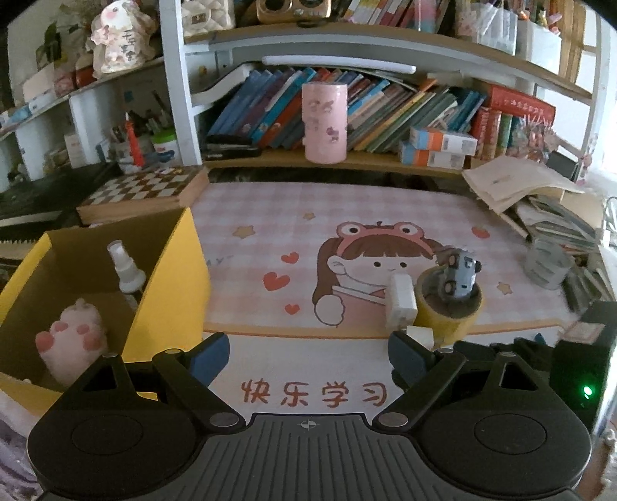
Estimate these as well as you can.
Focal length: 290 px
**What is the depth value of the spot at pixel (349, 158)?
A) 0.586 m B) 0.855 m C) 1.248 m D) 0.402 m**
A) 0.586 m

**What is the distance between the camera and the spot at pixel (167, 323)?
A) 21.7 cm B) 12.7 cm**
A) 21.7 cm

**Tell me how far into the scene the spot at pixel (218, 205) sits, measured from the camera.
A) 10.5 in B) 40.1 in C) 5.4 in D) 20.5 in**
D) 20.5 in

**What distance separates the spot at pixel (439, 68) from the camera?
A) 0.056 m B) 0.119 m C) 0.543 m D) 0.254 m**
C) 0.543 m

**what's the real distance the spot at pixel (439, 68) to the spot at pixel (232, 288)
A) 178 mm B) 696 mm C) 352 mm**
B) 696 mm

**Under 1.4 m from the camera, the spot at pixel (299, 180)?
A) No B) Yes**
B) Yes

